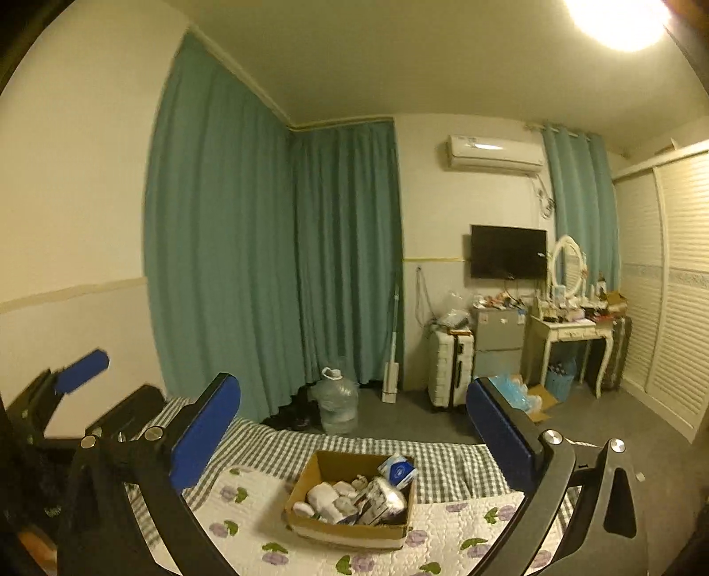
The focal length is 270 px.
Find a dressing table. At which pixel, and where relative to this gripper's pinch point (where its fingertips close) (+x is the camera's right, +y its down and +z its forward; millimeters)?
(572,332), offset (1789, 268, 1565)

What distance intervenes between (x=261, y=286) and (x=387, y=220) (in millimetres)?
1221

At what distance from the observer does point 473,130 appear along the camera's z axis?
2087 millimetres

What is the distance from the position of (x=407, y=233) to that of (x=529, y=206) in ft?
4.103

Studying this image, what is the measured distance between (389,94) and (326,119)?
78.9 centimetres

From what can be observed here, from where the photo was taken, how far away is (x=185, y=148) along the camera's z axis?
1.114m

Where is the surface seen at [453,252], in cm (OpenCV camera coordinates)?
(88.3, -38.2, 228.8)

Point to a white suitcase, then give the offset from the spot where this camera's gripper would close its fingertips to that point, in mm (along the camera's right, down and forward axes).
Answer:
[450,368], offset (746, 528, 1850)

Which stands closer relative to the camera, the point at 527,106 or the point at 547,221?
the point at 527,106

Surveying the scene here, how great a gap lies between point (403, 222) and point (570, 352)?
2.017 meters

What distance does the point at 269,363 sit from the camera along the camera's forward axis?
2.023m

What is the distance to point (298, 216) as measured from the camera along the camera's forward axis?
2512 mm

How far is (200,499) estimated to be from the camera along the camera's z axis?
43.5cm

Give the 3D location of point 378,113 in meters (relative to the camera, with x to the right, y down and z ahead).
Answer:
(0.236, -1.777, 2.222)

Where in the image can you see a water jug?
(335,403)

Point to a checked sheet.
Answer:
(275, 448)

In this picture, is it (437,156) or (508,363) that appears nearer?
(508,363)

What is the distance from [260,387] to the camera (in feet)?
6.113

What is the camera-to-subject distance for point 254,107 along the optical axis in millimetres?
1752

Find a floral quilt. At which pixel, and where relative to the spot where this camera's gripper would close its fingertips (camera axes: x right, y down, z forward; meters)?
[248,519], offset (-0.233, 0.455, 0.285)

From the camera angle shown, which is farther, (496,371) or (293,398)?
(293,398)

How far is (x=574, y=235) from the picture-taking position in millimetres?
1949

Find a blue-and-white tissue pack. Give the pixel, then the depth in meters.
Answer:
[399, 472], 0.463 meters
